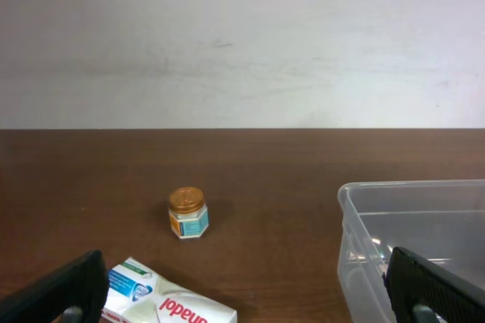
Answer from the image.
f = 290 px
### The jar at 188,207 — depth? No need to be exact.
About 32 centimetres.

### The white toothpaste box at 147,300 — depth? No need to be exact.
About 24 centimetres.

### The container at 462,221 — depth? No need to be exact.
About 29 centimetres.

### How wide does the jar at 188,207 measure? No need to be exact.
I'd estimate 4 centimetres.

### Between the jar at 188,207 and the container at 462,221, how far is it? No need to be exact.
About 28 centimetres, straight-line.

